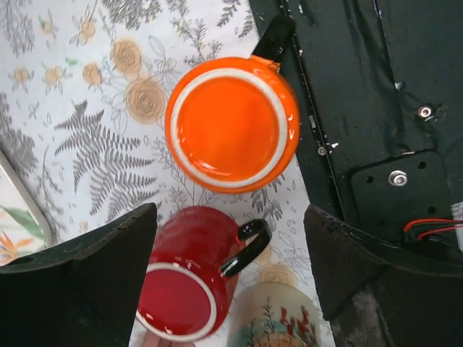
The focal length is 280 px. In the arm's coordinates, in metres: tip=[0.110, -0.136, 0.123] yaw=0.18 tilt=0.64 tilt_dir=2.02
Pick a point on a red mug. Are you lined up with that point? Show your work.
Red mug: pixel (200, 253)
Going straight down, the gripper lands at: (237, 196)
Offset right in the picture ≈ -0.030 m
Offset up in the picture ≈ -0.051 m
Picture right, in the arm's axes = (cos(yaw), sin(yaw)) = (cos(0.18), sin(0.18)) = (0.984, 0.179)
Picture up, in the arm's axes = (-sin(yaw), cos(yaw)) = (-0.179, 0.984)
Move = offset right × picture right + offset up × picture up = -0.030 × (0.984, 0.179) + (-0.051) × (-0.179, 0.984) = (-0.020, -0.056) m
Target = tip + move = (0.110, -0.136) + (-0.020, -0.056) = (0.090, -0.192) m
Distance to move = √((-0.020)² + (-0.056)²) = 0.059 m
Lined up (within 0.02 m)? 0.059 ≥ 0.02, so no
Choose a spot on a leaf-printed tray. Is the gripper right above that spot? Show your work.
Leaf-printed tray: pixel (24, 229)
Going straight down, the gripper lands at: (237, 196)
Offset right in the picture ≈ -0.262 m
Offset up in the picture ≈ -0.088 m
Picture right, in the arm's axes = (cos(yaw), sin(yaw)) = (cos(0.18), sin(0.18)) = (0.984, 0.179)
Picture up, in the arm's axes = (-sin(yaw), cos(yaw)) = (-0.179, 0.984)
Move = offset right × picture right + offset up × picture up = -0.262 × (0.984, 0.179) + (-0.088) × (-0.179, 0.984) = (-0.242, -0.133) m
Target = tip + move = (0.110, -0.136) + (-0.242, -0.133) = (-0.132, -0.269) m
Distance to move = √((-0.242)² + (-0.133)²) = 0.276 m
Lined up (within 0.02 m)? 0.276 ≥ 0.02, so no
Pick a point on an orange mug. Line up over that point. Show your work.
Orange mug: pixel (232, 116)
Going straight down, the gripper lands at: (237, 196)
Offset right in the picture ≈ -0.004 m
Offset up in the picture ≈ 0.050 m
Picture right, in the arm's axes = (cos(yaw), sin(yaw)) = (cos(0.18), sin(0.18)) = (0.984, 0.179)
Picture up, in the arm's axes = (-sin(yaw), cos(yaw)) = (-0.179, 0.984)
Move = offset right × picture right + offset up × picture up = -0.004 × (0.984, 0.179) + 0.050 × (-0.179, 0.984) = (-0.013, 0.048) m
Target = tip + move = (0.110, -0.136) + (-0.013, 0.048) = (0.097, -0.088) m
Distance to move = √((-0.013)² + 0.048²) = 0.050 m
Lined up already (within 0.02 m)? 0.050 ≥ 0.02, so no
